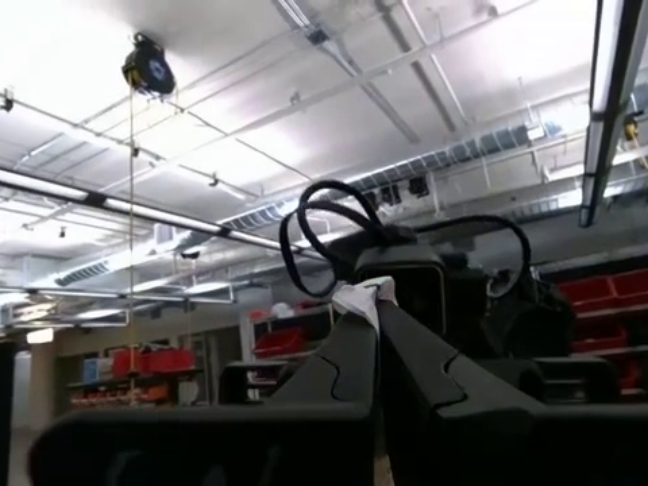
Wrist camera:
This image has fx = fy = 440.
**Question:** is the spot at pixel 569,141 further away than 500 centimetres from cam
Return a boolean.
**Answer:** False

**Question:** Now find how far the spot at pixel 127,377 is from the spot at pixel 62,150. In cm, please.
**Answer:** Roughly 189.5 centimetres in a straight line.

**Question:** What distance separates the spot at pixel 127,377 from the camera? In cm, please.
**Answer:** I'd say 269.3 centimetres.

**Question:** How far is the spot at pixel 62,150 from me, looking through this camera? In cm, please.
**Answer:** I'd say 342.3 centimetres.

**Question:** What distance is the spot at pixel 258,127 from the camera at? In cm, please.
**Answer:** 363.2 centimetres from the camera.

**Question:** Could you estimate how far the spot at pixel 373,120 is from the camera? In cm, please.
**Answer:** It's 381.3 centimetres away.

